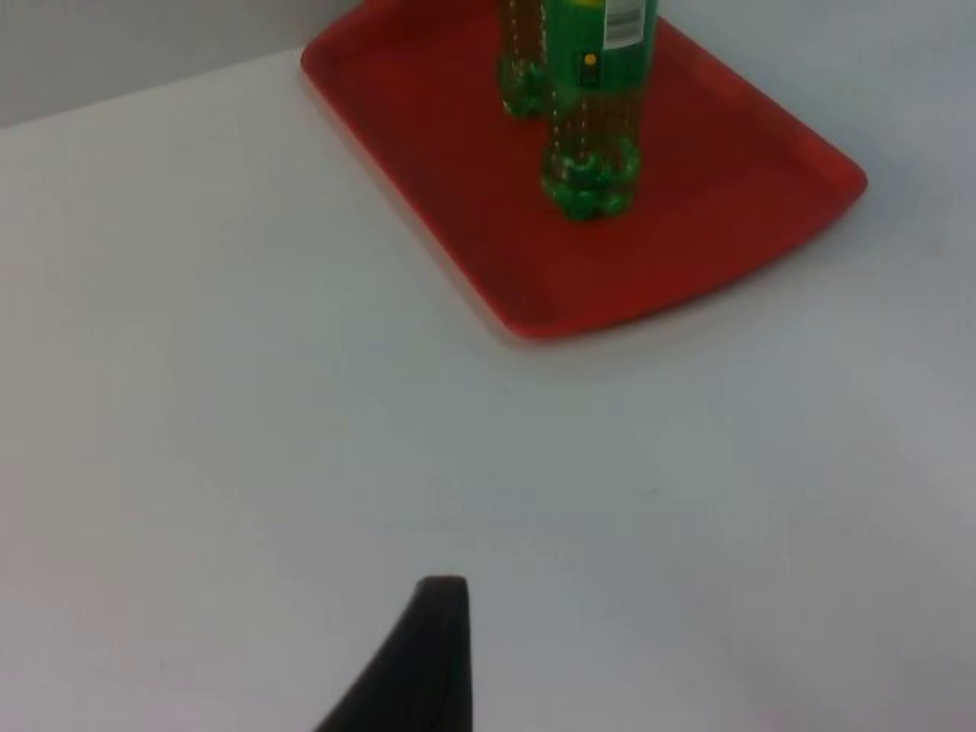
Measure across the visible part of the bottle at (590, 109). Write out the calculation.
True size ≈ 5.2 cm
Endpoints: (548, 109), (640, 110)
Size in the image = √((640 − 548)² + (110 − 109)²) = 92 px
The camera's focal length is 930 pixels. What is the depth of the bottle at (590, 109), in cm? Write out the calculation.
Depth = focal length × true size ÷ size in the image = 930 × 5.2 ÷ 92 = 52.6 cm
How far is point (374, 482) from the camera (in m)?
0.471
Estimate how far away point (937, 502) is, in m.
0.452
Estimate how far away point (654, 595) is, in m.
0.426
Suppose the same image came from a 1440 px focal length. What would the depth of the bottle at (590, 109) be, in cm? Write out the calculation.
Depth = focal length × true size ÷ size in the image = 1440 × 5.2 ÷ 92 = 81.4 cm
